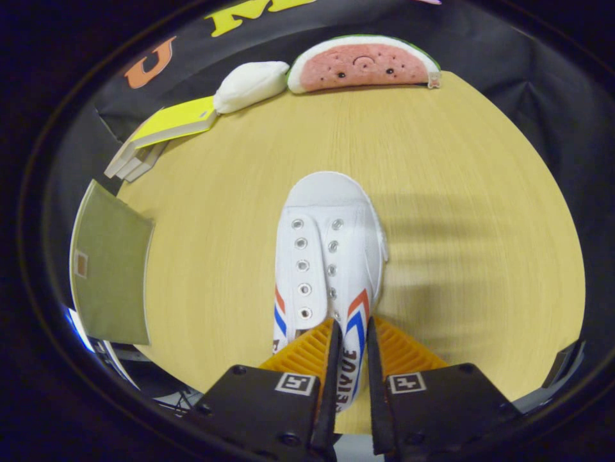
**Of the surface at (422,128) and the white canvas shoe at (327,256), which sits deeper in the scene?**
The surface at (422,128).

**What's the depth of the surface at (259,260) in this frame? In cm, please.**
19.1 centimetres.

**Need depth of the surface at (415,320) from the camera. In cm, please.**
12.5 centimetres.

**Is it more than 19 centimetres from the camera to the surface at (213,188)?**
Yes.

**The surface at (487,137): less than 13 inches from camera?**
Yes.

